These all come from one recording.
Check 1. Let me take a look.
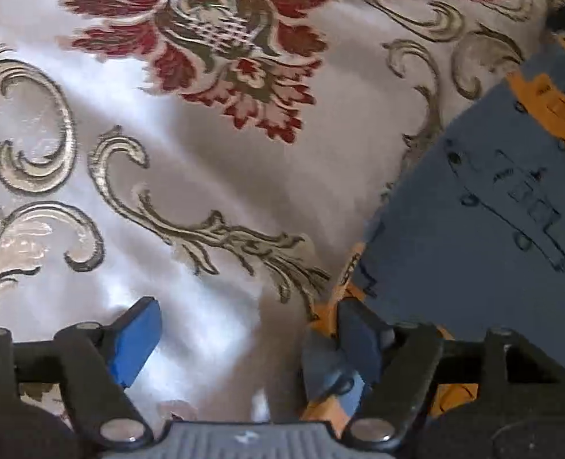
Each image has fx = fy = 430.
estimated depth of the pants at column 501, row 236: 210 millimetres
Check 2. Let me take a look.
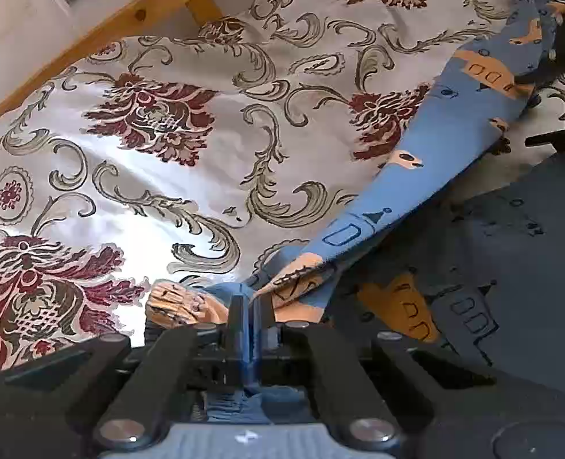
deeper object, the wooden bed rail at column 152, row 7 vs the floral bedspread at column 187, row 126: the wooden bed rail
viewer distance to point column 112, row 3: 645 millimetres
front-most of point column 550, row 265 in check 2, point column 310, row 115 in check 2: point column 550, row 265 in check 2
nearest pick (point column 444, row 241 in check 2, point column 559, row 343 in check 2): point column 559, row 343 in check 2
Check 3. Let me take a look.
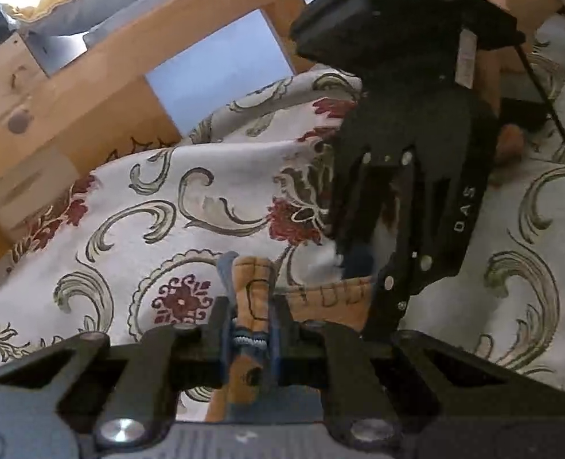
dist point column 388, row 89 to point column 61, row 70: 345 millimetres
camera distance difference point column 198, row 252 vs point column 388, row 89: 72 millimetres
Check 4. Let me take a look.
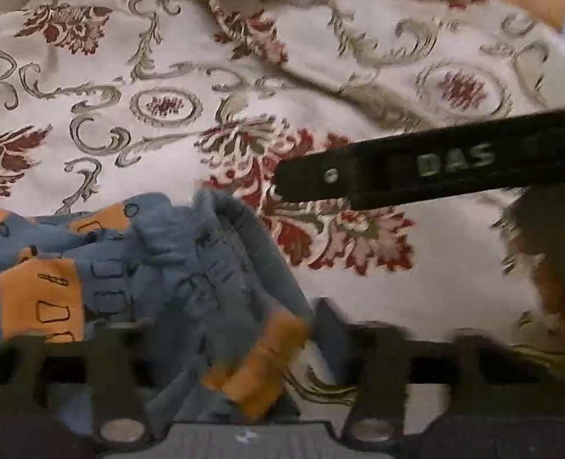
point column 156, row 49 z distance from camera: 481 millimetres
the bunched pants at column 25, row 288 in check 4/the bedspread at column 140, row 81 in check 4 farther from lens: the bedspread
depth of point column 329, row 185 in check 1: 223 millimetres
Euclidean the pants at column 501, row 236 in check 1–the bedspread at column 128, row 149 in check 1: 196 millimetres
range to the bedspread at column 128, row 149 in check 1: 185 millimetres
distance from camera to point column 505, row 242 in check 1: 209 millimetres
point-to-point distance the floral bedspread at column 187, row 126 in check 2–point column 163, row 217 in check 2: 137 millimetres
